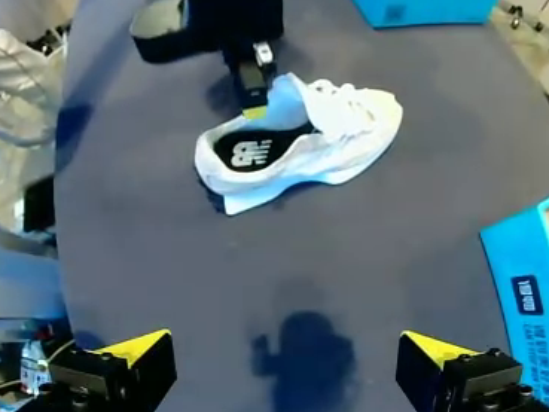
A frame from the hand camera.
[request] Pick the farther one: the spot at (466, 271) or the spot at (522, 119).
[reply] spot at (522, 119)
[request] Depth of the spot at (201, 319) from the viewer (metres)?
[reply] 0.391
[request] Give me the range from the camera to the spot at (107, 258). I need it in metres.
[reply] 0.424
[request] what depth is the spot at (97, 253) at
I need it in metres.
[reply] 0.428
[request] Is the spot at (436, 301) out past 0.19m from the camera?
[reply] yes
